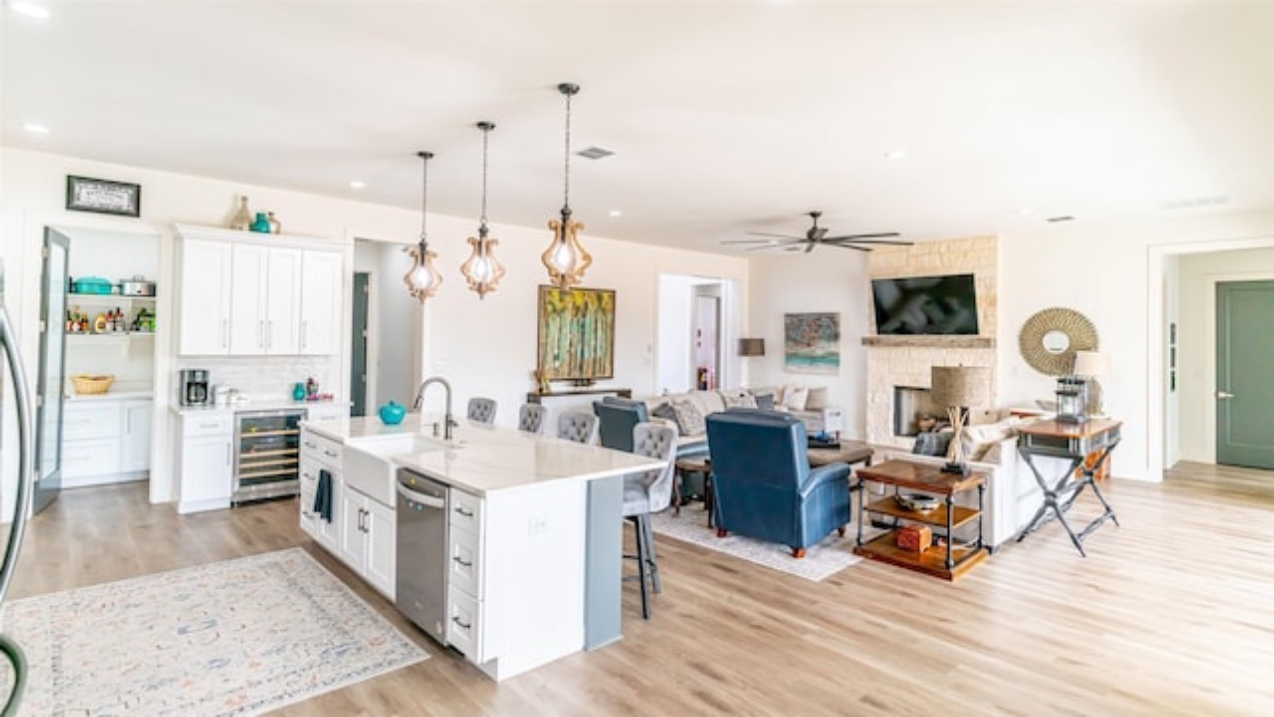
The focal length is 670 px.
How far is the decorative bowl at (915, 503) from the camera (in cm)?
477.3
